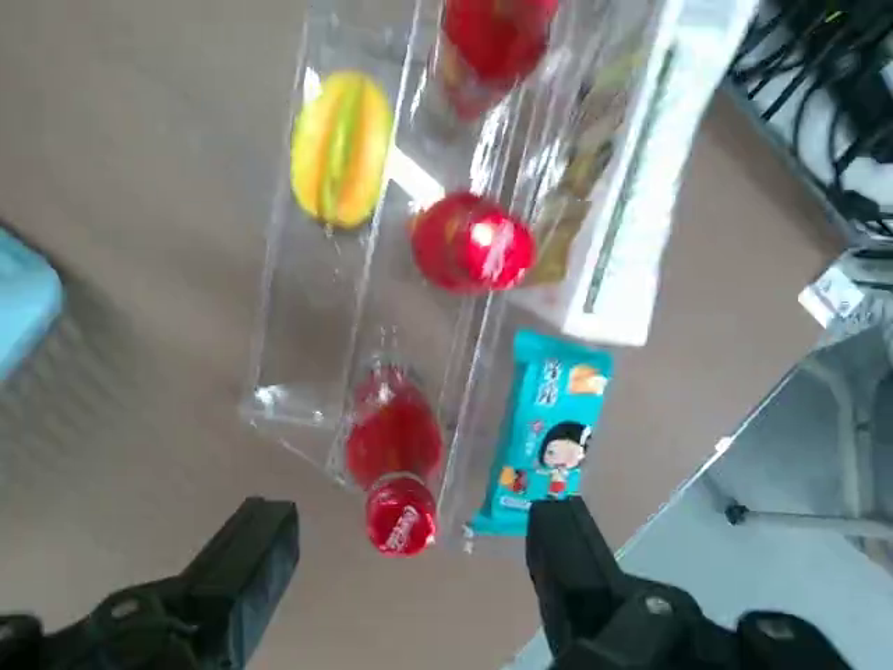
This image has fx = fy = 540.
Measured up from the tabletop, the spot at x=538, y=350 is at 18.0 cm.
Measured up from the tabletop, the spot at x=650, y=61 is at 24.2 cm.
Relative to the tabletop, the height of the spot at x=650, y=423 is 0.0 cm.
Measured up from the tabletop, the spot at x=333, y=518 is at 0.0 cm.
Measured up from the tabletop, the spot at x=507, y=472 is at 18.4 cm.
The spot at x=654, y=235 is 25.0 cm above the tabletop.
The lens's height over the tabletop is 44.7 cm.
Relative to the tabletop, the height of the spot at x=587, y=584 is 36.2 cm.
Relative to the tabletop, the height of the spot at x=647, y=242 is 25.0 cm.
